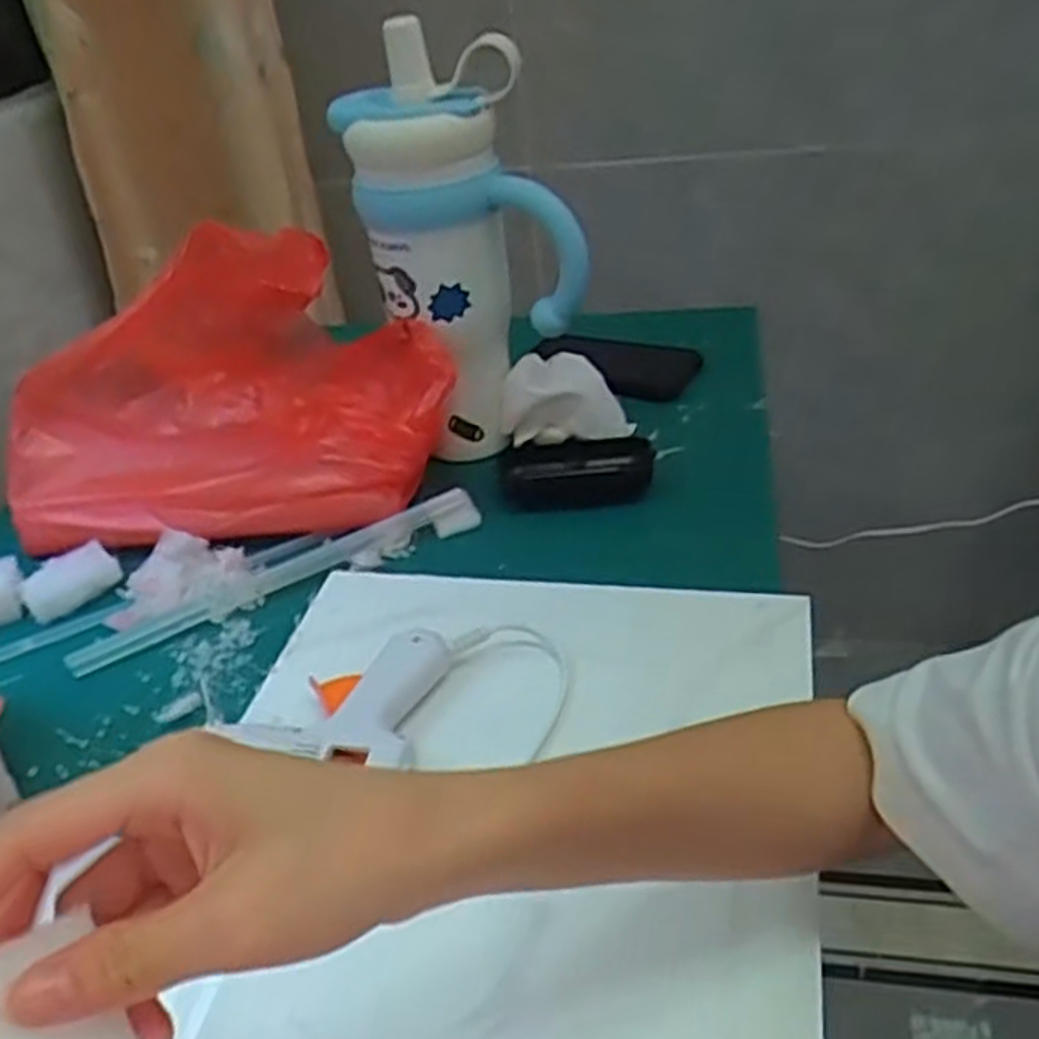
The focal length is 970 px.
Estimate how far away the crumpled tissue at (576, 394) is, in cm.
74.7
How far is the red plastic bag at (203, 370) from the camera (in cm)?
66.8
